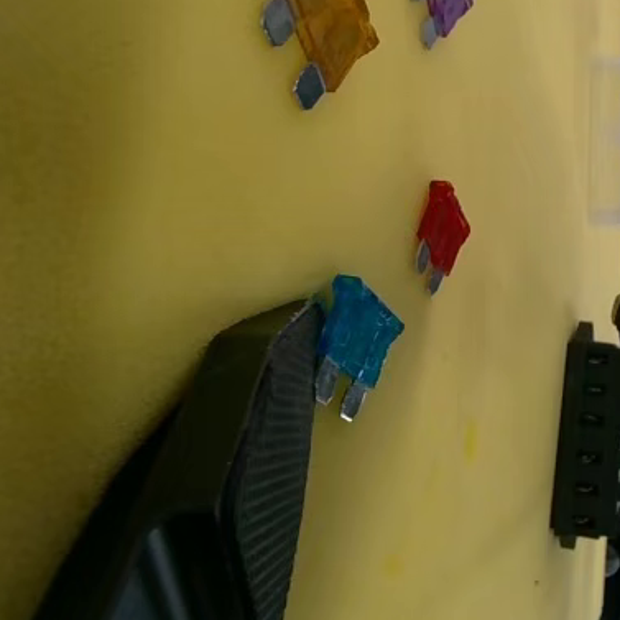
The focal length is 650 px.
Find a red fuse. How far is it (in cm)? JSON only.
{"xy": [443, 232], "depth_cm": 13.4}
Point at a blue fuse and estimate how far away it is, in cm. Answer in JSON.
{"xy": [359, 334], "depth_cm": 9.6}
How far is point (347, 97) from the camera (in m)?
0.099
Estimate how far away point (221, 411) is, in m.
0.061
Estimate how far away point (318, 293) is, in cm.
9.7
